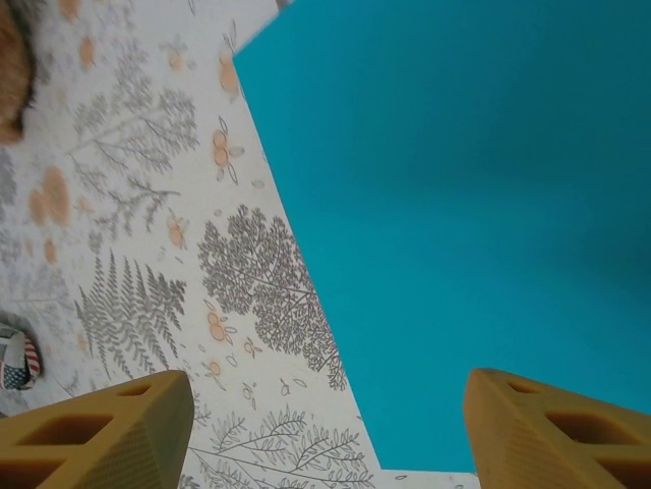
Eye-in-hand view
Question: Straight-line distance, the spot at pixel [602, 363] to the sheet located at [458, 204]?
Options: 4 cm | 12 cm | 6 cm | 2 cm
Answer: 6 cm

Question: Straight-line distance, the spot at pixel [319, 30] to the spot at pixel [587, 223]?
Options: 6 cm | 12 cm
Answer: 12 cm

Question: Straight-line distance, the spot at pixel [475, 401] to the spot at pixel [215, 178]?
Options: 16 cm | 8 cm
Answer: 16 cm

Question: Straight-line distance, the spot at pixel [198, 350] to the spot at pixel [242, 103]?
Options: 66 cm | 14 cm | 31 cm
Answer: 14 cm

